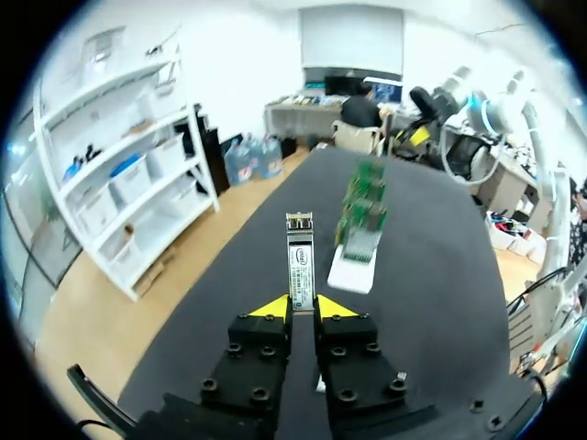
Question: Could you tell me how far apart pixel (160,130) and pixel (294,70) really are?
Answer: Approx. 2.60 metres.

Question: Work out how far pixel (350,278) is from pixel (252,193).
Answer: Approx. 1.77 metres.

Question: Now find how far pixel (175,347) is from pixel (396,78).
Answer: Approx. 3.53 metres.

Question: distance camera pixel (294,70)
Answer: Approx. 2.63 metres.

